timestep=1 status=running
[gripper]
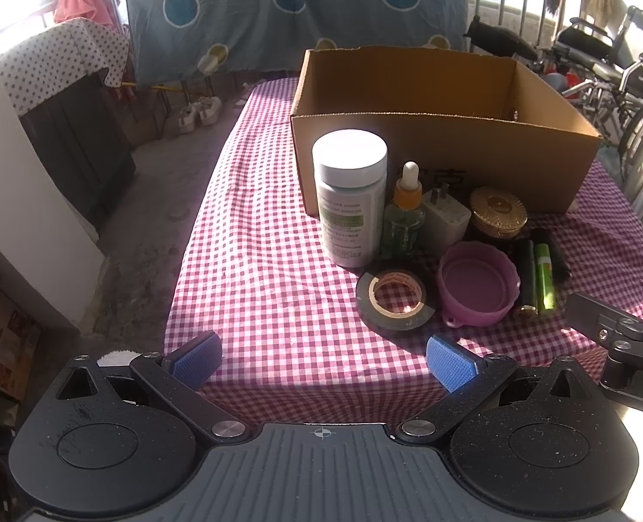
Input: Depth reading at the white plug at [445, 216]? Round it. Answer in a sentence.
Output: The distance from the camera to the white plug at [445, 216] is 24 centimetres.
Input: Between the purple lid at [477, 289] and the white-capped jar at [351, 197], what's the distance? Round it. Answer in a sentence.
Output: The purple lid at [477, 289] and the white-capped jar at [351, 197] sit about 13 centimetres from each other.
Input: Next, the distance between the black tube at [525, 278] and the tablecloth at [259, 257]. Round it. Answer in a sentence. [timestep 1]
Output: The distance of the black tube at [525, 278] from the tablecloth at [259, 257] is about 23 centimetres.
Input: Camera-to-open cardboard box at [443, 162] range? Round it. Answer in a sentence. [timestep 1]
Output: The depth of the open cardboard box at [443, 162] is 25 centimetres.
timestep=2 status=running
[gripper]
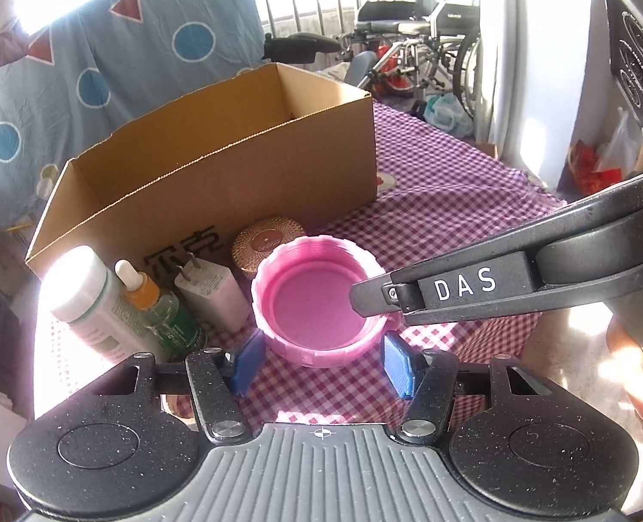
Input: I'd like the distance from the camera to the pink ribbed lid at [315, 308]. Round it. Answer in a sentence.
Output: The pink ribbed lid at [315, 308] lies at roughly 16 centimetres from the camera.
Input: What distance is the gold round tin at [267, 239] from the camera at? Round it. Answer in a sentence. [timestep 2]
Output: The photo places the gold round tin at [267, 239] at a depth of 23 centimetres.
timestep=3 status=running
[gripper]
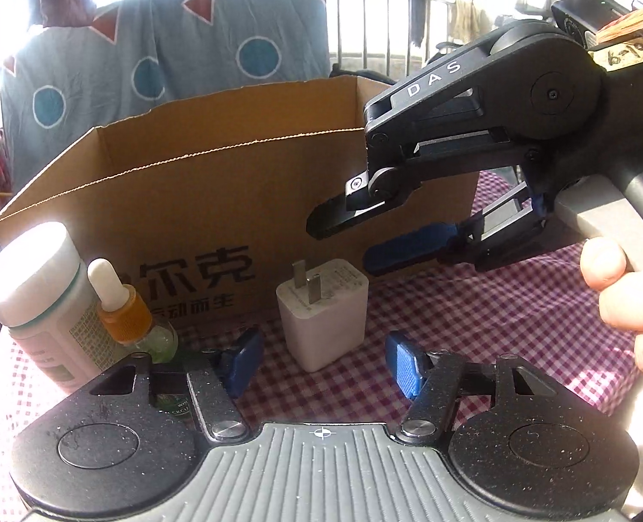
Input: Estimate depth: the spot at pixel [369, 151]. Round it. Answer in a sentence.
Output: The range from the camera to the spot at pixel [369, 151] is 11 centimetres.
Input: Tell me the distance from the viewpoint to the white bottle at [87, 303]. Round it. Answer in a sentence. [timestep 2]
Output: Along the camera's viewing axis, the white bottle at [87, 303] is 15 centimetres out.
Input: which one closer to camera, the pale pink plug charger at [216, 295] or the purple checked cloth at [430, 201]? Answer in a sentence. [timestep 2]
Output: In the depth comparison of the pale pink plug charger at [216, 295] and the purple checked cloth at [430, 201], the closer one is the pale pink plug charger.
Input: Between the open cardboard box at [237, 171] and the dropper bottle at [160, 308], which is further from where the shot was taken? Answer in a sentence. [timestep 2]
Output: Comparing the dropper bottle at [160, 308] with the open cardboard box at [237, 171], the object at greater depth is the open cardboard box.
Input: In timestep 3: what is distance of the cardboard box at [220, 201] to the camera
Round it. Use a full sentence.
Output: The camera's distance to the cardboard box at [220, 201] comes out to 15 centimetres.
